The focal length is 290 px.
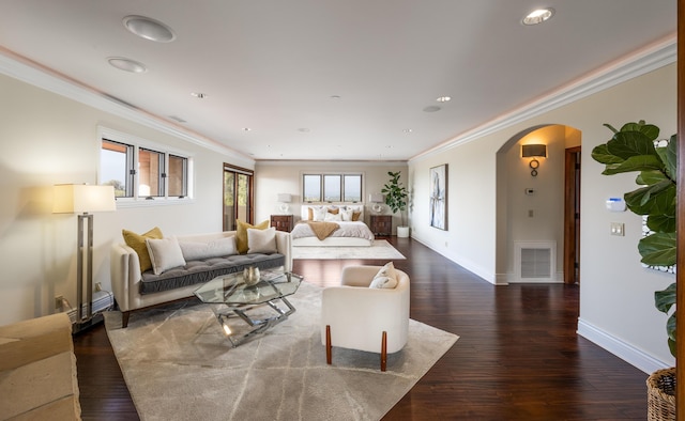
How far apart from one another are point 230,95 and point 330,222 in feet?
17.1

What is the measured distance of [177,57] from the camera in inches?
98.9

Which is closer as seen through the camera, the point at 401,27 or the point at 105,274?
the point at 401,27

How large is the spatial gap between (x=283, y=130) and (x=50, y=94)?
3.06m

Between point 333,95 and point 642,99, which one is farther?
point 333,95

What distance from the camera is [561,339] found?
2.89m

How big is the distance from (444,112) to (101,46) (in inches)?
150

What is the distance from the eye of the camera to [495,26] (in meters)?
2.02

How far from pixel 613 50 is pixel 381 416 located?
3253 millimetres

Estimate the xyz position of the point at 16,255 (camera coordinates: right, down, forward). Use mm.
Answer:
(-2916, 407, 2629)

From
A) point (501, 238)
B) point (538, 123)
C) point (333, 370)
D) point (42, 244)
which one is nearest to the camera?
point (333, 370)

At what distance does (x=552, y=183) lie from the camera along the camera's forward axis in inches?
181

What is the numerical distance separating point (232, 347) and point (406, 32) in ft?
9.67

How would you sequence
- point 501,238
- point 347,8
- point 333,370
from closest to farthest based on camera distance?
point 347,8 → point 333,370 → point 501,238

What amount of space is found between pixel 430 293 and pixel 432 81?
2.80m

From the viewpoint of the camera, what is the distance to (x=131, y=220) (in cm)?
414

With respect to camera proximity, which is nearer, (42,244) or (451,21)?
(451,21)

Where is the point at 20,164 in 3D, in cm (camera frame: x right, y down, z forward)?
(-291, -42, 266)

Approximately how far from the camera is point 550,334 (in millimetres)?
2971

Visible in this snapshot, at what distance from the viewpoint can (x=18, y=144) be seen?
2.64 m

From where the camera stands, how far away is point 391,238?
9.52 m

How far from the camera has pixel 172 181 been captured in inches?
215

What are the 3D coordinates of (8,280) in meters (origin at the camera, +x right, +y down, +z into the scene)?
(-2.93, 0.61, 2.58)
